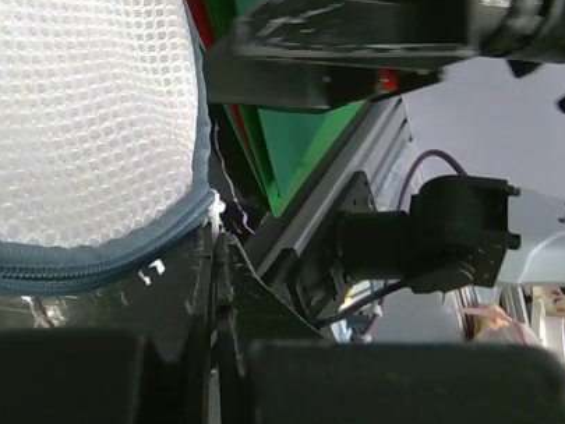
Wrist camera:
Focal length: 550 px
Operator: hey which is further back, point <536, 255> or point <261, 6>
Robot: The more distant is point <536, 255>.
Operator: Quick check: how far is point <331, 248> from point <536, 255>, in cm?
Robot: 16 centimeters
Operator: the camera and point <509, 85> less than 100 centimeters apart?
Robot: yes
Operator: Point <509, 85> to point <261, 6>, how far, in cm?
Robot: Around 61 centimeters.
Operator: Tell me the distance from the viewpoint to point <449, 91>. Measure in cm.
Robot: Depth: 73 centimeters.
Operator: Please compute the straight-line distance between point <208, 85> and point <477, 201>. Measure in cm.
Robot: Somewhere around 28 centimeters.
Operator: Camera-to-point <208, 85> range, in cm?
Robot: Depth: 24 centimeters.
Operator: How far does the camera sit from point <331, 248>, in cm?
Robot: Depth: 50 centimeters.
